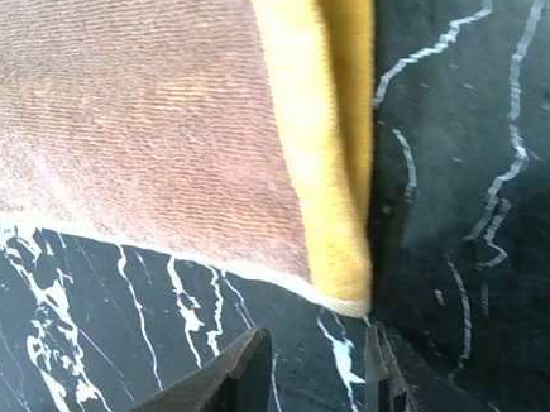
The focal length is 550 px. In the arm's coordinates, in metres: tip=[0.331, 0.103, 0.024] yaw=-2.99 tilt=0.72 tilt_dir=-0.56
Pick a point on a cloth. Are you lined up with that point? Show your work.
Cloth: at (110, 103)
Going straight down, the gripper lands at: (340, 318)
Error right in the picture ≈ -0.076 m
Error up in the picture ≈ 0.055 m
Picture right, in the arm's axes = (cos(yaw), sin(yaw)) = (cos(-2.99), sin(-2.99)) = (-0.989, -0.151)
Picture up, in the arm's axes = (-sin(yaw), cos(yaw)) = (0.151, -0.989)
Move = error right × picture right + error up × picture up = -0.076 × (-0.989, -0.151) + 0.055 × (0.151, -0.989) = (0.083, -0.043) m
Target = tip + move = (0.331, 0.103) + (0.083, -0.043) = (0.414, 0.060) m
Length of the move = √(0.083² + (-0.043)²) = 0.093 m
Lined up (within 0.02 m)? 0.093 ≥ 0.02, so no
